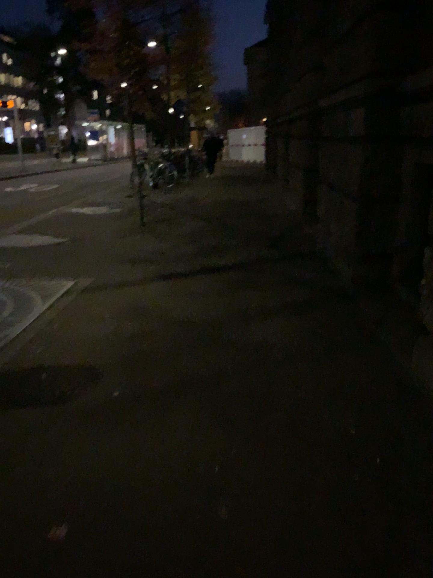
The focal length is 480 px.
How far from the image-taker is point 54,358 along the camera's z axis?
3127 millimetres

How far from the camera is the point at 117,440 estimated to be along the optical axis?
2230mm

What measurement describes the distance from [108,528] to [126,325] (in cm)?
206

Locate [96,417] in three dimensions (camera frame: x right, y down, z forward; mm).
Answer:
(-593, 674, 2416)

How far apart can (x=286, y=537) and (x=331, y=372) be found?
1.33m

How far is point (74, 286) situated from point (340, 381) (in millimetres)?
2934

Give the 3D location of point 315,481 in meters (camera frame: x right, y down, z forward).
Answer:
(0.41, 0.80, 1.96)

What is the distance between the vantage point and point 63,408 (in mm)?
2508

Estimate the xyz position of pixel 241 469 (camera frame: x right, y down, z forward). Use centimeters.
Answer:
(11, 78, 203)

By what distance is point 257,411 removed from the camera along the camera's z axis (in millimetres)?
2479

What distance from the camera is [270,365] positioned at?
2.98 metres

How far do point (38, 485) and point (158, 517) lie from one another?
527 mm

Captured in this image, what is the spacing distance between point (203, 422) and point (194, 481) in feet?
1.43

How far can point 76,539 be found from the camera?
5.47 feet

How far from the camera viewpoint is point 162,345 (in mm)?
3287

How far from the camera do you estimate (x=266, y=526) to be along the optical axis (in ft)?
5.66

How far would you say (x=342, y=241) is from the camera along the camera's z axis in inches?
177
